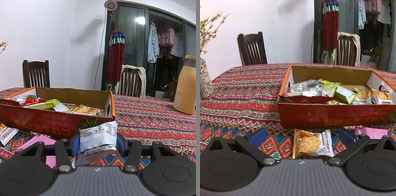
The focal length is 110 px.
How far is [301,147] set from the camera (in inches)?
6.80

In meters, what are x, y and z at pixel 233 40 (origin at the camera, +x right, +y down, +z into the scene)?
(-0.460, -0.409, 0.627)

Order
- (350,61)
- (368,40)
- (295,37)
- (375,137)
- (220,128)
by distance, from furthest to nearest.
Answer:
(368,40) → (295,37) → (350,61) → (220,128) → (375,137)

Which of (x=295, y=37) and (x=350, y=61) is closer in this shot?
(x=350, y=61)

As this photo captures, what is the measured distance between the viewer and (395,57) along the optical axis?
162.8cm

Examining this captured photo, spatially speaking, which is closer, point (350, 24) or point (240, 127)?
point (240, 127)

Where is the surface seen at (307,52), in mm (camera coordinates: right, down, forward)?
(149, -775, 1799)

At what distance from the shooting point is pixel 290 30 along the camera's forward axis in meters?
1.592

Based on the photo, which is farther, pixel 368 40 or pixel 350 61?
pixel 368 40

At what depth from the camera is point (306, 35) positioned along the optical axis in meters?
1.643

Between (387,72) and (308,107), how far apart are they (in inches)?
28.97

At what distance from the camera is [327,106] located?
0.624 ft

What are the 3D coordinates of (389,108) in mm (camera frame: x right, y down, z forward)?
(203, 23, 189)

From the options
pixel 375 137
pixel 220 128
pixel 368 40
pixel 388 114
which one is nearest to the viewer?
pixel 375 137

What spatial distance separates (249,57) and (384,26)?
4139 mm

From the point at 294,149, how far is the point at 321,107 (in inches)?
3.42

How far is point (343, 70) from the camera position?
38.0 centimetres

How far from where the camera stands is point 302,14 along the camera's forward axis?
4.727 feet

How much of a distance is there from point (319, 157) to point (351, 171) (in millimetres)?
147

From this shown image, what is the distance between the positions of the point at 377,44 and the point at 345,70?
12.681ft

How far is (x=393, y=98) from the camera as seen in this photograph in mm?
246

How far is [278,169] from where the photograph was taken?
5.2 cm

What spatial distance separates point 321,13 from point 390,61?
1786 millimetres
